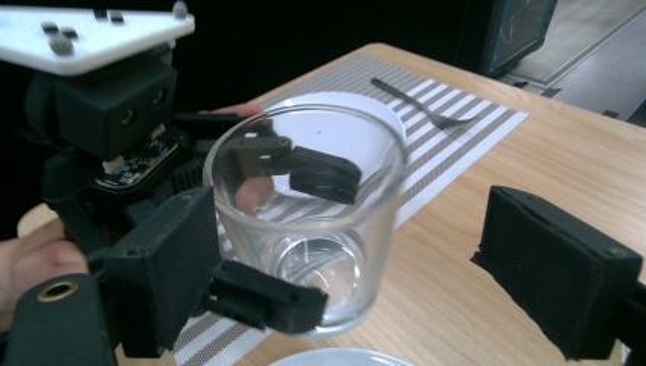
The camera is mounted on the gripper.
| more distant of the point at column 434, row 298 / the point at column 26, row 272 | the point at column 434, row 298 |
| the point at column 520, row 32 depth from viewpoint | 155.7cm |
| the point at column 122, row 209 distance from lens | 13.4cm |
| the point at column 585, row 22 distance from lens | 203.1cm |
| camera-nearest of the point at column 44, row 84 and the point at column 393, row 110 | the point at column 44, row 84 |
| direct distance the point at column 44, row 84–the point at column 585, row 22 | 275.3cm |
